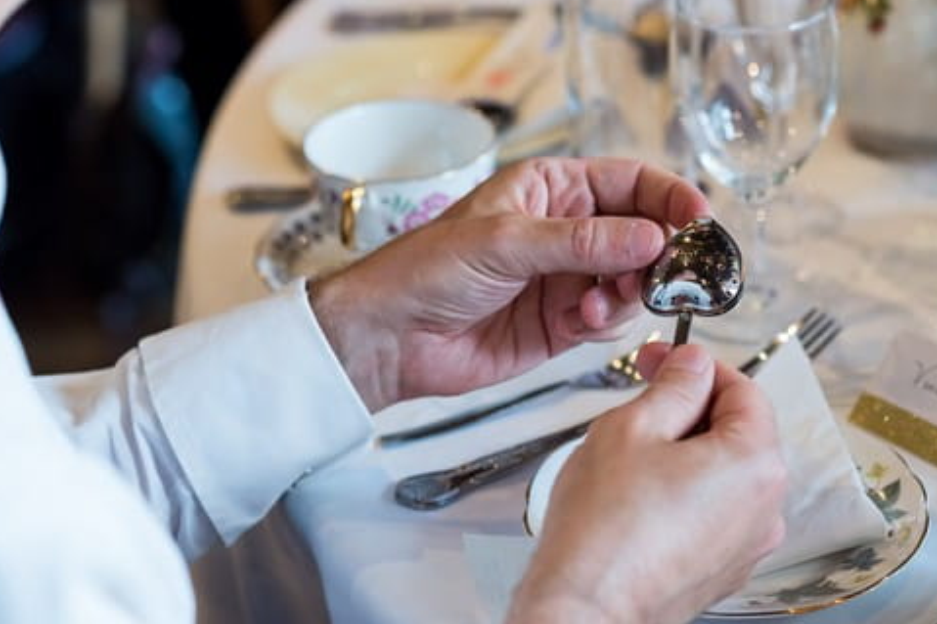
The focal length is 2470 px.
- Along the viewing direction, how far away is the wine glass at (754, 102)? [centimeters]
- It's roughly 116.7 centimeters from the lens.
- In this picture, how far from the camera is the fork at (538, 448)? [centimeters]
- About 104.2 centimeters.
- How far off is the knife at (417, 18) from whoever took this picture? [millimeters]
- That's 1524 millimeters.
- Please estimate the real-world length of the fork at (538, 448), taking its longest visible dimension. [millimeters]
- Looks like 198 millimeters.
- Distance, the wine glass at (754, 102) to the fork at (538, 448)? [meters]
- Around 0.227 meters, point to point.
